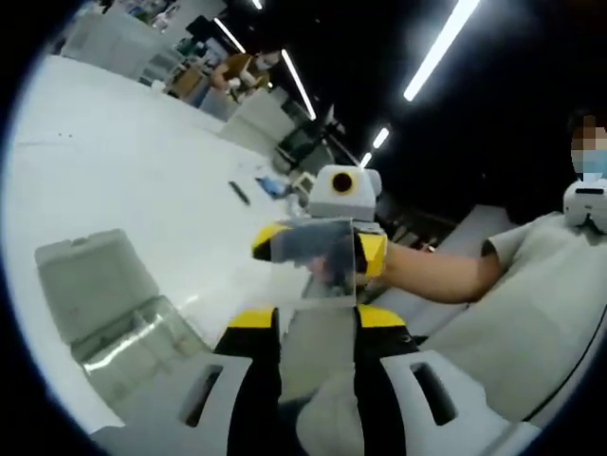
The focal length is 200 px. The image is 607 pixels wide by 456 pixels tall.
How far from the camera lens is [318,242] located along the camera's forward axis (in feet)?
0.370

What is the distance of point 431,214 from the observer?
14.058 ft

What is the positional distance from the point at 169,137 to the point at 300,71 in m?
5.114

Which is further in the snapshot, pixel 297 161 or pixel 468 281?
pixel 297 161

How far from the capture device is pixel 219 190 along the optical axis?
23.88 inches

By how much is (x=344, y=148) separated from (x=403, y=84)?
291.5cm

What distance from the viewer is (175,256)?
29.9 centimetres

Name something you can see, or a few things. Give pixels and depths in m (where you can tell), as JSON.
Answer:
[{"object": "clear plastic divider", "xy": [315, 261]}, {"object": "white table", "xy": [142, 172], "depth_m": 0.332}, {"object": "grey fixture", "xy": [100, 295]}]

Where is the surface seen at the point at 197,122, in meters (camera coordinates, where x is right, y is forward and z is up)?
(-0.619, 0.871, 0.535)

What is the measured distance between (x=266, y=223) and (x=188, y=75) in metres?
4.340

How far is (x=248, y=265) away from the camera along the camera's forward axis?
18.47 inches

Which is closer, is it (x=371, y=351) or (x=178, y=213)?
(x=371, y=351)

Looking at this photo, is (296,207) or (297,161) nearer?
(296,207)

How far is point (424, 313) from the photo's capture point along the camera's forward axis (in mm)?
1913

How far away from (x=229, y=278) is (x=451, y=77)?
9.755ft

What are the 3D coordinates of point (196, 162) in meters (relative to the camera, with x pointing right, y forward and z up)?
(-0.396, 0.594, 0.200)

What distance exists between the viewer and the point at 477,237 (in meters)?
2.094

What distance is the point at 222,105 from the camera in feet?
4.129
